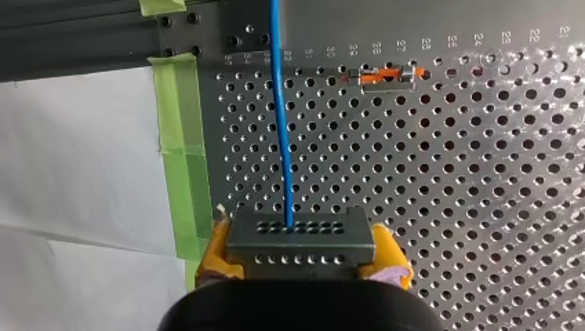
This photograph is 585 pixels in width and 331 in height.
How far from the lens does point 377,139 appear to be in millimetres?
374

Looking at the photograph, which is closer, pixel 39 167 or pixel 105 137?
pixel 105 137

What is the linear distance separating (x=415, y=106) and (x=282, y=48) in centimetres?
13.1

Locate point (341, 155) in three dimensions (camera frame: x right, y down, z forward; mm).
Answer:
(44, -21, 386)

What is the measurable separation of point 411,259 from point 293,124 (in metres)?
0.172

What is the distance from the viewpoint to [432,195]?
1.217ft

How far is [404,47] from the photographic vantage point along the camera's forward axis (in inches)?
13.78

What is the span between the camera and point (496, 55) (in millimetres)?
332

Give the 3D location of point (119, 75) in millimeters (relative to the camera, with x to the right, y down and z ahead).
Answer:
(-183, -107, 437)

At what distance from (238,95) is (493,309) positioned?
309 millimetres

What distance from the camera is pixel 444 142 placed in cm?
35.8

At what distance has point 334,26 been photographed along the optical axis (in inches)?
14.27

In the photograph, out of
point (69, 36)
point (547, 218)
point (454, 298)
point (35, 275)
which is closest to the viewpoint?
point (547, 218)

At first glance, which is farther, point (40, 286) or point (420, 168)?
point (40, 286)

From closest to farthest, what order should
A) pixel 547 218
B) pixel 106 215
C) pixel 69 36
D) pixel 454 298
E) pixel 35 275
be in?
pixel 547 218, pixel 454 298, pixel 69 36, pixel 106 215, pixel 35 275

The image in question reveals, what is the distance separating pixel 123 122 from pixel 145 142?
34mm

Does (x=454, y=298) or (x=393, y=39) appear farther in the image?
(x=454, y=298)

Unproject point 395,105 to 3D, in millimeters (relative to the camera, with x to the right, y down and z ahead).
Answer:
(88, -63, 363)

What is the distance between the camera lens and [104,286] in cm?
51.7

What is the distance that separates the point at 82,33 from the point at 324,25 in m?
0.268

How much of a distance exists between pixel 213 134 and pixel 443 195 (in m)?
0.228

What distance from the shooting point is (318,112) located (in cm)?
38.4

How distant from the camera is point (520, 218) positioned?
35.5 centimetres
